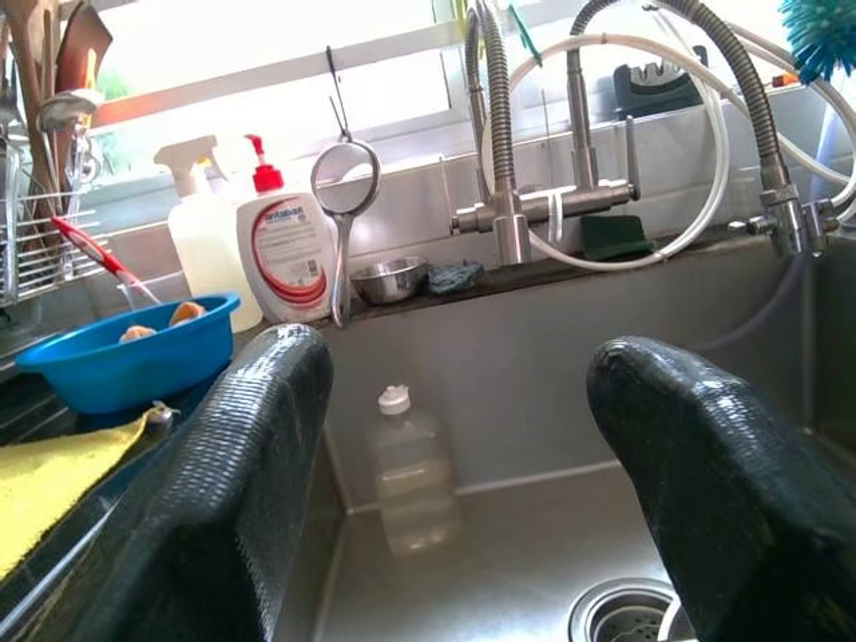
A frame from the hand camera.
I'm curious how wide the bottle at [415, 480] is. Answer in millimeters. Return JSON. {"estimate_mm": 77}
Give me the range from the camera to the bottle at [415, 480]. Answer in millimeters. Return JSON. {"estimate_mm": 517}
